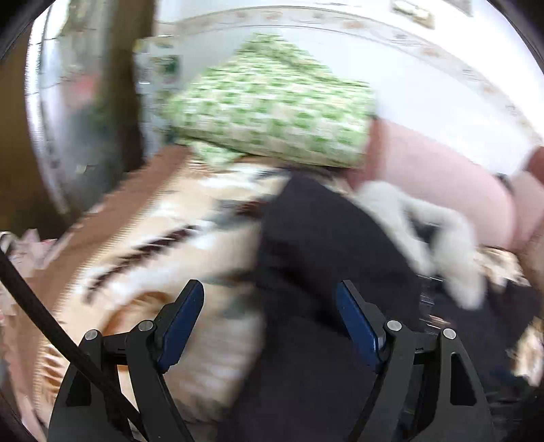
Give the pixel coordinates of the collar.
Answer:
(442, 234)

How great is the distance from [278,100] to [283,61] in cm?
29.1

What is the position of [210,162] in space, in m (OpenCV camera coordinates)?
(-0.147, -0.158, 0.484)

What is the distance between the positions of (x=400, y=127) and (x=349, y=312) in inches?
26.00

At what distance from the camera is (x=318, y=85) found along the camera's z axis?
39.2 centimetres

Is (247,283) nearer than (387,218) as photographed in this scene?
Yes

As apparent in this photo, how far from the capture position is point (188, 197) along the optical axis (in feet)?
1.37

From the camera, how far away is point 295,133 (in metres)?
0.40

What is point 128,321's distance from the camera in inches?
7.41

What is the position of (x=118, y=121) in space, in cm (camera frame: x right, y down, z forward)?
(-61.6, -42.8, 60.1)

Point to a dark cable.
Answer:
(51,326)

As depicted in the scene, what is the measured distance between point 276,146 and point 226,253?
0.854 feet

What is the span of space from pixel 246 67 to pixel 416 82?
0.59 metres

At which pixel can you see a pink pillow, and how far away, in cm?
[442,177], 42.1 cm

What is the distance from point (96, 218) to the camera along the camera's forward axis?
32.2cm

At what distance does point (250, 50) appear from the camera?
510mm

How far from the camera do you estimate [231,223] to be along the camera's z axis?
37.4 cm

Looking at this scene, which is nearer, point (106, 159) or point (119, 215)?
point (119, 215)

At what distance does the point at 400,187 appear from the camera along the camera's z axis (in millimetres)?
458

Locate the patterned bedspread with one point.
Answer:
(153,238)

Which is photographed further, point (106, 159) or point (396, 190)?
point (106, 159)

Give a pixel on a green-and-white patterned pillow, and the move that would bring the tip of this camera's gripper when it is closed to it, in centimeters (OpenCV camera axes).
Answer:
(272, 101), offset (0.3, -30.2, 25.9)
